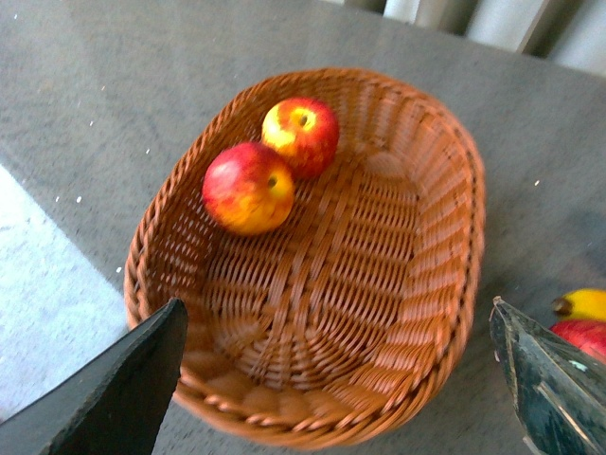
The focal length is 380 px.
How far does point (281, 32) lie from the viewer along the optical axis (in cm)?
53.2

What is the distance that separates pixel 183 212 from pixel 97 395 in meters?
0.243

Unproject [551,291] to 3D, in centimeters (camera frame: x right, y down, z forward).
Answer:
(21.9, 5.2, 32.9)

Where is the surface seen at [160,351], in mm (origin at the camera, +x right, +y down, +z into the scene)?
(-32, 26, 83)

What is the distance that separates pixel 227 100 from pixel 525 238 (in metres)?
0.353

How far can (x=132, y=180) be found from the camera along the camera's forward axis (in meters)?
0.375

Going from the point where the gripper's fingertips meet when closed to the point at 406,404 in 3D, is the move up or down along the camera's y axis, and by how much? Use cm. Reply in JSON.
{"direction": "down", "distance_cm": 7.5}

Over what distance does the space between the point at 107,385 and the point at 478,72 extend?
1.863 feet

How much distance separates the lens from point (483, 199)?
287mm

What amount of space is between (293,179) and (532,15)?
17.20 inches

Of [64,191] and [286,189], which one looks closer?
[286,189]

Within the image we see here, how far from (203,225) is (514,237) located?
288 millimetres

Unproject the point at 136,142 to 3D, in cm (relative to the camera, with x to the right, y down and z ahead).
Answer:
(-17.8, -9.6, 40.3)

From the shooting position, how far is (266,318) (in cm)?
28.9

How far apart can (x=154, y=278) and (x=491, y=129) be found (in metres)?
0.403

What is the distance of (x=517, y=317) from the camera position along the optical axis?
0.089 metres

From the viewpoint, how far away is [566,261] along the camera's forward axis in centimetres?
34.8

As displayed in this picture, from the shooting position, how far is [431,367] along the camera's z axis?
0.217 m

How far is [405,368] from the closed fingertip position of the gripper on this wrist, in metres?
0.165

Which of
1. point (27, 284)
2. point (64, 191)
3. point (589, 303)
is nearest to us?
point (589, 303)

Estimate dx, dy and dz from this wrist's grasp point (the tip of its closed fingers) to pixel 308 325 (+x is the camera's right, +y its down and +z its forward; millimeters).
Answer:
(-5, 49, 186)

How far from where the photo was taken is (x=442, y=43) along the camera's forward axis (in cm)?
53.7

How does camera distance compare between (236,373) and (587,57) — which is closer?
(236,373)

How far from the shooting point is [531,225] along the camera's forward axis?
0.368 metres

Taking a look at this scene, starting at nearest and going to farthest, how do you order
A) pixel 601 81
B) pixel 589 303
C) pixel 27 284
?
1. pixel 589 303
2. pixel 27 284
3. pixel 601 81

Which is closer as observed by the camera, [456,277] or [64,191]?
[456,277]

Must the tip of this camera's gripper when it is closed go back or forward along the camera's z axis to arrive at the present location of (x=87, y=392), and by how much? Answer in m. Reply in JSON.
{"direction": "back", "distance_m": 0.036}
